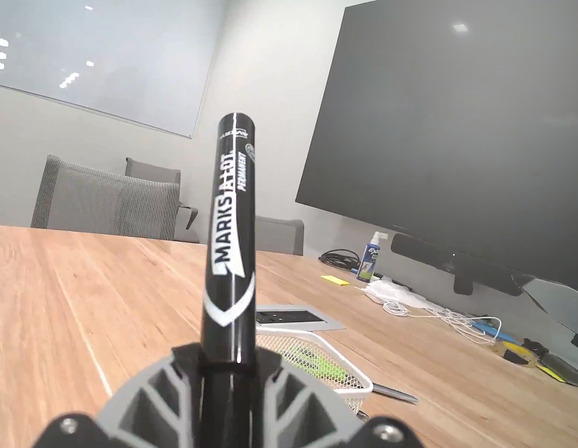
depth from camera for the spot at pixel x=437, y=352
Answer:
2.5 ft
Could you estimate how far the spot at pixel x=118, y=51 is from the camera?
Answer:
7.7 ft
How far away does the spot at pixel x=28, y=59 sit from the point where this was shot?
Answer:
6.5 ft
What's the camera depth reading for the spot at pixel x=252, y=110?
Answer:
7.7 ft
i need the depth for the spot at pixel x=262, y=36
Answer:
7.8 ft
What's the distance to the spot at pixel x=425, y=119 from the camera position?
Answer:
4.5 ft
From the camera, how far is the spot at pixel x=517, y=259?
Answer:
3.6 ft
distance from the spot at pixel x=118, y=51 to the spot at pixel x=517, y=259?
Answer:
8.5 ft
